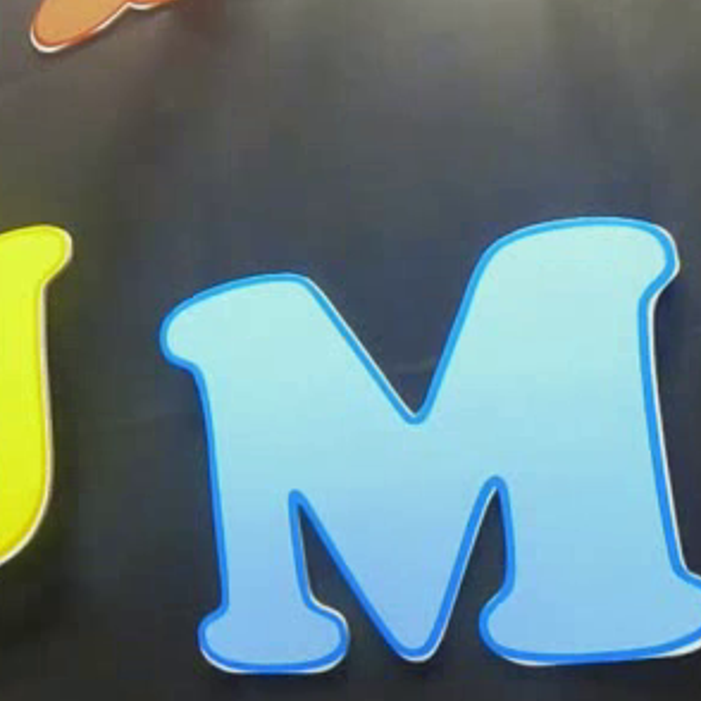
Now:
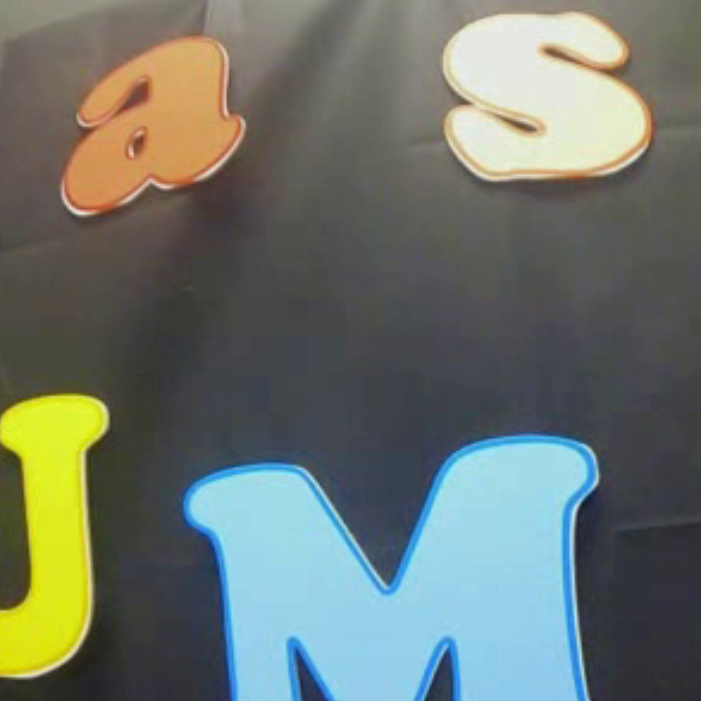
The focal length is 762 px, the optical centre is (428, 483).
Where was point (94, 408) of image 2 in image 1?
[55, 238]
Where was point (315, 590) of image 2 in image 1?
[324, 426]
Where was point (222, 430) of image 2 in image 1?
[207, 249]
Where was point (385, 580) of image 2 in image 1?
[411, 407]
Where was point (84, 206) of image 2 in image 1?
[54, 42]
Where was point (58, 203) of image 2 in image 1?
[25, 45]
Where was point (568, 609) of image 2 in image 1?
[651, 431]
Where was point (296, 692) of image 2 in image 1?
[302, 566]
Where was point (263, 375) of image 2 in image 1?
[256, 182]
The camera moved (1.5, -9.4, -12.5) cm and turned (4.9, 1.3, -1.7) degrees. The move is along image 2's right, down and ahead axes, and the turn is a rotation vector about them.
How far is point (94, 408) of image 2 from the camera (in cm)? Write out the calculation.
In image 1: (55, 238)
Lens distortion: too large to triangulate
Depth ≈ 64.1 cm
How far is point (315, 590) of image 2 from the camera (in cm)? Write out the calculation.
In image 1: (324, 426)
Lens distortion: too large to triangulate
Depth ≈ 59.1 cm
